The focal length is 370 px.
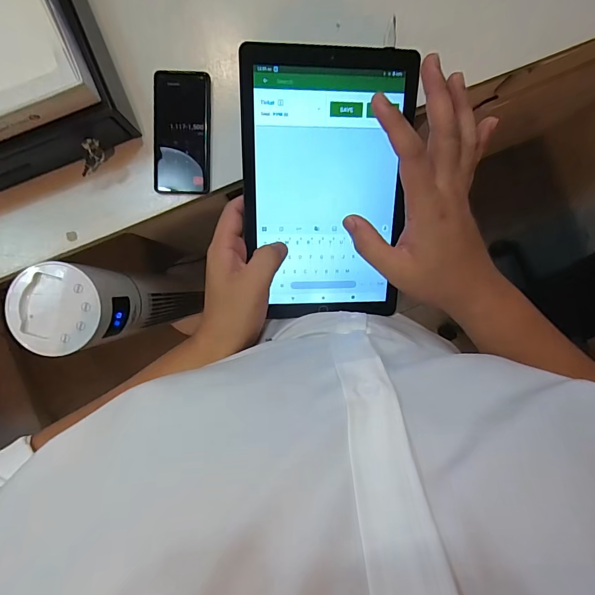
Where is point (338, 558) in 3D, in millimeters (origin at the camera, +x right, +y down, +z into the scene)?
(15, 97, 140)

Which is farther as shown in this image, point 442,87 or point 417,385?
point 442,87

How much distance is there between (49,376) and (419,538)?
147.1 centimetres

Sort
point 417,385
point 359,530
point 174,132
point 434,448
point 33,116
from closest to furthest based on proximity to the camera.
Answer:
point 359,530 < point 434,448 < point 417,385 < point 33,116 < point 174,132

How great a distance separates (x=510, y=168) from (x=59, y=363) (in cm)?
173.1

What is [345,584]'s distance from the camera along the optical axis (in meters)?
0.13

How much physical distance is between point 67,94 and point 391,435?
1.539 ft

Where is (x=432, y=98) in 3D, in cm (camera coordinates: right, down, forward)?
(10.1, -14.9, 28.0)

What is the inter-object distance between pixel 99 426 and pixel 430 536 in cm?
17.0

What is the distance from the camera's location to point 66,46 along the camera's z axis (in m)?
0.40

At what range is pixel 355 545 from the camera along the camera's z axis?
0.14 meters

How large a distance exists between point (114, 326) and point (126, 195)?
20.8 cm

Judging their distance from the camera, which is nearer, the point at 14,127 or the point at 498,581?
the point at 498,581

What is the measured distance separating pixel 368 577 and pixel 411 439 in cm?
6.5

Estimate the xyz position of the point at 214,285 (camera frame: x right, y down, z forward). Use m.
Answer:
(-0.075, -0.011, 0.340)

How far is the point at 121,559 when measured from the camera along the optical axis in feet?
0.49

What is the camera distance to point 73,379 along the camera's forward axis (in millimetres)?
1337

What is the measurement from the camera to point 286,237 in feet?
1.21

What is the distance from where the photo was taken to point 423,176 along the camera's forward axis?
0.899 ft

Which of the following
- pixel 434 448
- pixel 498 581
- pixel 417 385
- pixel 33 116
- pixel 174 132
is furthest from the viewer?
pixel 174 132

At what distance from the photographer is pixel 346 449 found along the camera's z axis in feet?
0.59

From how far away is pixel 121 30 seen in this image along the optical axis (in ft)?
1.74

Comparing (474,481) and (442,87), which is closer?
(474,481)
